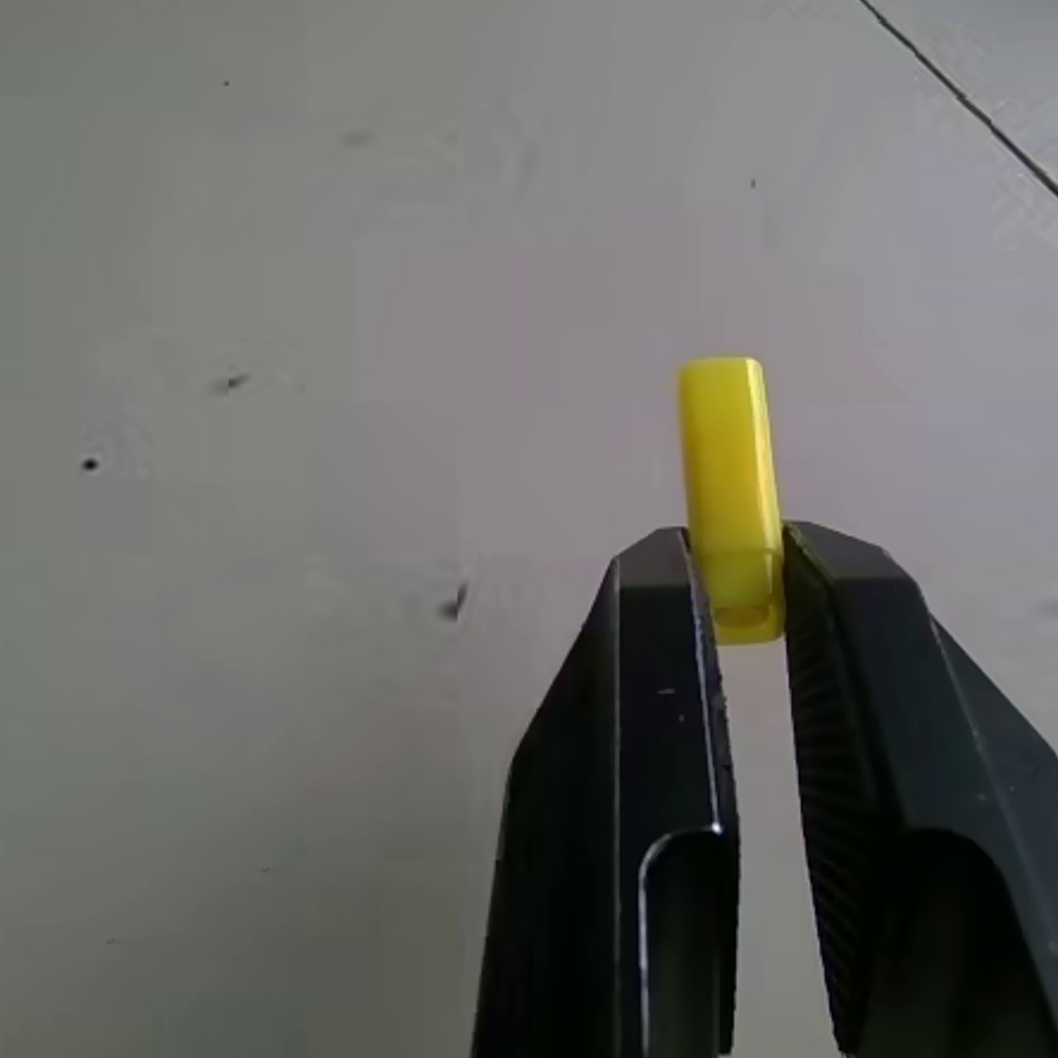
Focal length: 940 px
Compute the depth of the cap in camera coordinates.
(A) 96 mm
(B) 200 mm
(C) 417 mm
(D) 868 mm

(A)

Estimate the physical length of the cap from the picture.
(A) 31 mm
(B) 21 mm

(A)

